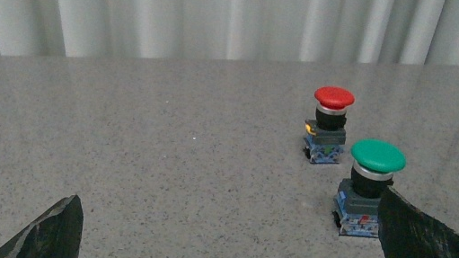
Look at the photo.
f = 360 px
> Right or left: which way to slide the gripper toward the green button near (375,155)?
right
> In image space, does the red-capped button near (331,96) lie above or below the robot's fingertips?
above
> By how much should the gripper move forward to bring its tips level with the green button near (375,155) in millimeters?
140
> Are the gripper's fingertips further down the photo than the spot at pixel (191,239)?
no
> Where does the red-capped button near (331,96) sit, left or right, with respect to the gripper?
right
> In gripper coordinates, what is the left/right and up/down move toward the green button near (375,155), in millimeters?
127 to the right, 79 down
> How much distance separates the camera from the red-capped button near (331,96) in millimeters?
354
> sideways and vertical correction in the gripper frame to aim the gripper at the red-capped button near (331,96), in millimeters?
131 to the right, 80 down
